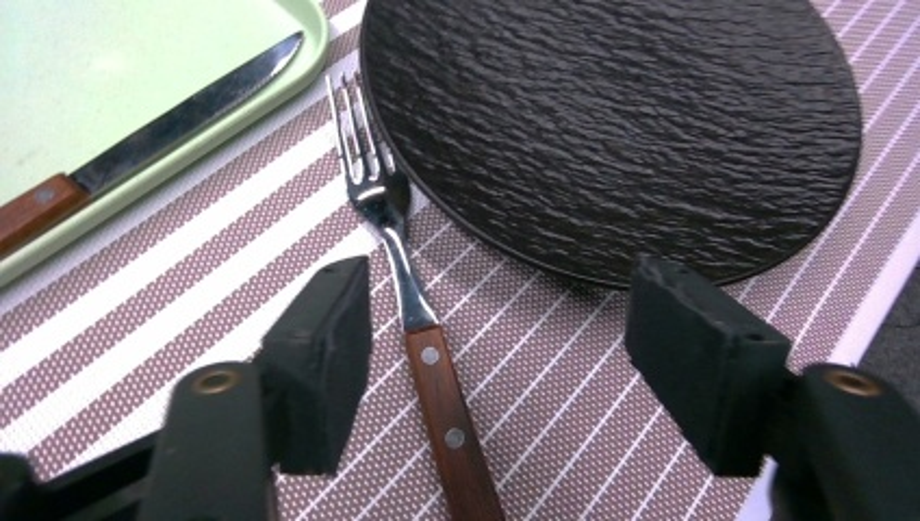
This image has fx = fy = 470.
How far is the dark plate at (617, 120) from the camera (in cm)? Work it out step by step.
Physical span ≈ 18.6 cm
Opposite edges: (389, 144), (860, 144)
Span in the image = 860 - 389 = 471 px
Distance from the camera = focal length · physical span / span in the image = 470 · 18.6 / 471 = 18.6 cm
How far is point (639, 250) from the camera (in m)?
0.167
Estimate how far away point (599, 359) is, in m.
0.170
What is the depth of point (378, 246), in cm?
17.8
